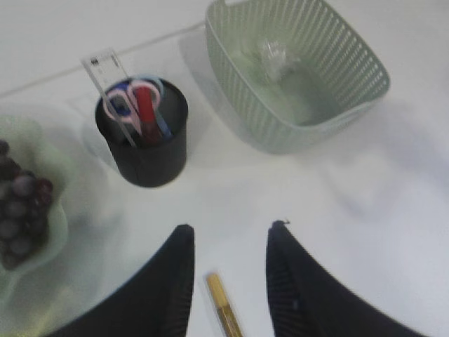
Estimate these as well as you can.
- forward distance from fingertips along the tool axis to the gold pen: 0.151 m
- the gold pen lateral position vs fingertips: 0.005 m to the left
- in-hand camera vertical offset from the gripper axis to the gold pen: 0.183 m down
